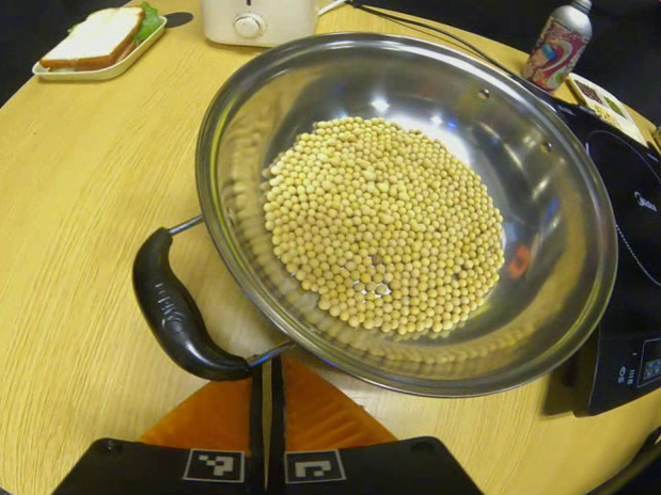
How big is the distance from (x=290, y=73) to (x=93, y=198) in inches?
6.63

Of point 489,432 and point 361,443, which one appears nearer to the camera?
point 361,443

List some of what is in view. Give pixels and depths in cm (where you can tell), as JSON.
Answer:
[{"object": "bench", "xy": [22, 255], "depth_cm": 15.7}, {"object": "pot handle", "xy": [172, 314]}, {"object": "soybean-filled pot", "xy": [404, 212], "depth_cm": 22.3}]

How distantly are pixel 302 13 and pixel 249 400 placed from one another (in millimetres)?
351

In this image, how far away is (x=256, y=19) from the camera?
0.252 metres

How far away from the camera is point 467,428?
167mm

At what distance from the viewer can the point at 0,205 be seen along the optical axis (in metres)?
0.164

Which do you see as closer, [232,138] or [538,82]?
[232,138]

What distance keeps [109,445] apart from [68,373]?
4.57 inches

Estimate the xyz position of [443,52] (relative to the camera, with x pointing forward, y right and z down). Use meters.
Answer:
(0.220, 0.098, -0.170)

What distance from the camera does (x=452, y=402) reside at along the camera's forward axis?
174 mm

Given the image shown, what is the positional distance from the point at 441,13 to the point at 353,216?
49.6 centimetres

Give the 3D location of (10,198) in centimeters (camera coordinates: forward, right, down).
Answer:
(16.9, -23.6, -3.5)

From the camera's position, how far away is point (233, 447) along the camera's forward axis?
0.080 metres

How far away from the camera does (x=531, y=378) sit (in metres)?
0.127

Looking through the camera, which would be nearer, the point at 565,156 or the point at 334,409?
the point at 334,409

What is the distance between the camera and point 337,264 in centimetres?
19.9

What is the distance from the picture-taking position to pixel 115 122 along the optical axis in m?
0.220
